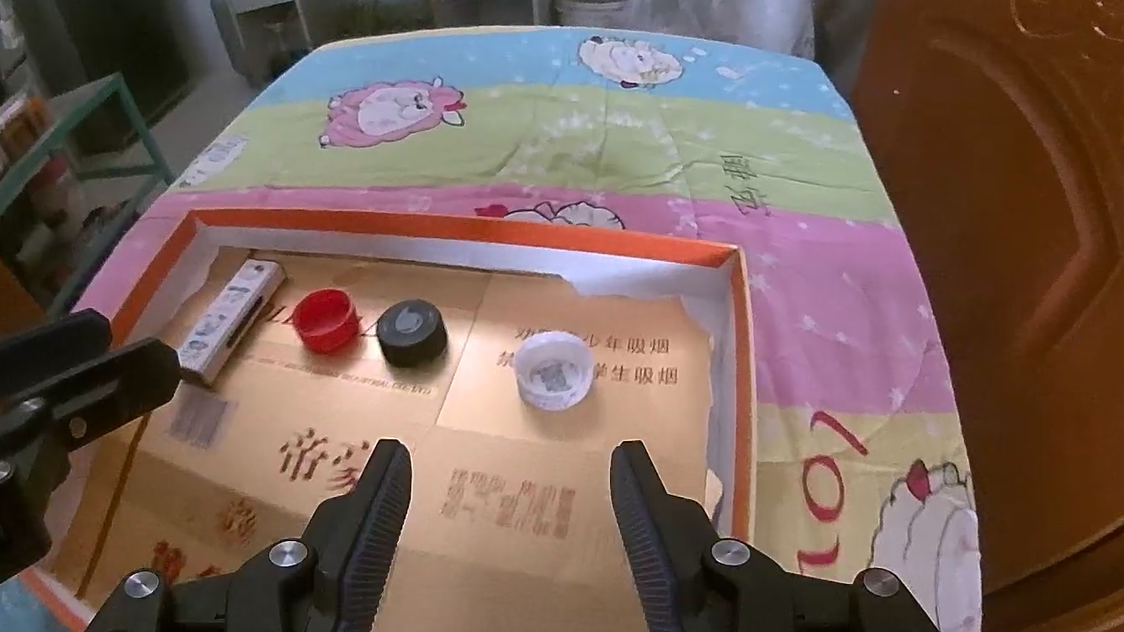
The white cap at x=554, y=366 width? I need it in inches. Around 1.2 in
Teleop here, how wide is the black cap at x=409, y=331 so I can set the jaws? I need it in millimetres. Around 28 mm
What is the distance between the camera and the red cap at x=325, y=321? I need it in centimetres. Around 23.2 cm
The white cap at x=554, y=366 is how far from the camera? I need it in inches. Around 7.8 in
